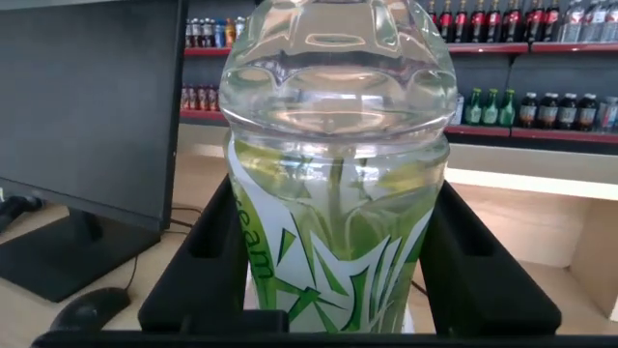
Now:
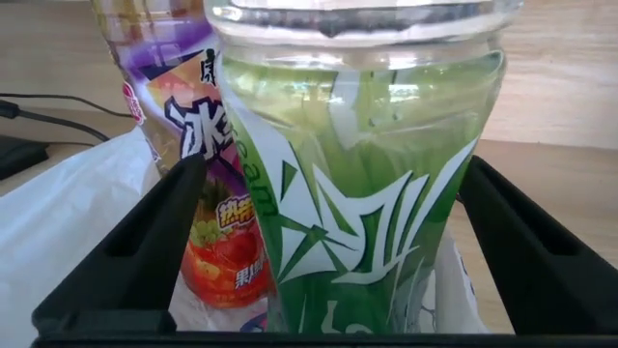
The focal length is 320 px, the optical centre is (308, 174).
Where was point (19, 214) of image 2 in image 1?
hidden
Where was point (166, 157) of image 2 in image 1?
hidden
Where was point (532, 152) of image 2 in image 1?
hidden
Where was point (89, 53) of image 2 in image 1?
[188, 167]
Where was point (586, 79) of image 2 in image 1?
[515, 218]
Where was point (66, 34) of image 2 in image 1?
[175, 154]
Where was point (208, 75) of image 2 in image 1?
hidden
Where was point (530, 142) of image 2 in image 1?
hidden
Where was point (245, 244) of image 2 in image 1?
hidden
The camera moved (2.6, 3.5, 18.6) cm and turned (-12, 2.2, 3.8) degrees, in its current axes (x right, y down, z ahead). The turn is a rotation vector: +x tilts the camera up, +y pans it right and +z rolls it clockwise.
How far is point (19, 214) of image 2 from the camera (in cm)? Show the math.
In image 1: hidden, so can't triangulate
Depth by eye ≈ 15.5 cm
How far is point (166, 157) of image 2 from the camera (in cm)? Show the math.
In image 1: hidden, so can't triangulate
Depth by eye ≈ 13.7 cm
